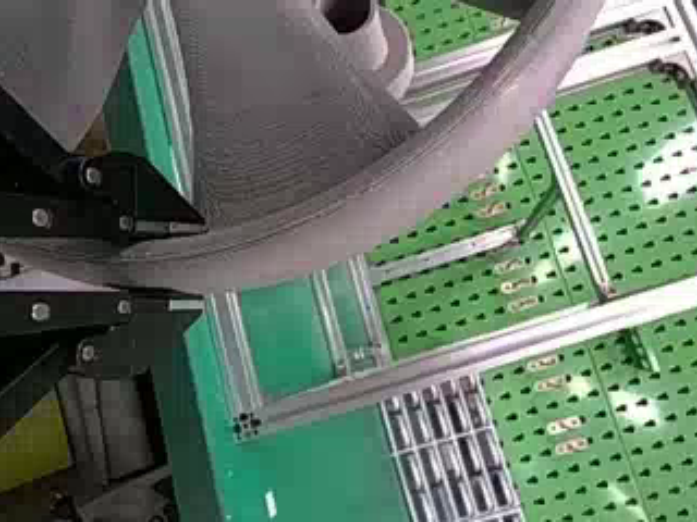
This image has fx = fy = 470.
Of the point at column 266, row 405 and the point at column 610, row 146, which has the smaller depth?
a: the point at column 610, row 146 b: the point at column 266, row 405
=> b
camera to the point at column 142, row 83 distance pls
a: 406 mm b: 736 mm
=> a
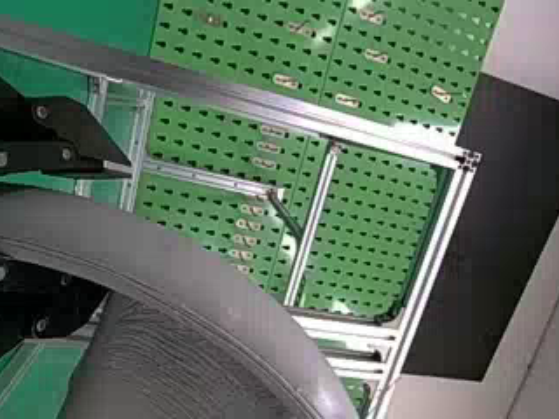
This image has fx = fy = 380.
Of the point at column 390, row 330 and the point at column 180, row 138, which has the smaller depth?
a: the point at column 180, row 138 b: the point at column 390, row 330
=> b
camera to the point at column 467, row 250 distance pls
a: 958 mm b: 624 mm c: 1470 mm
=> c
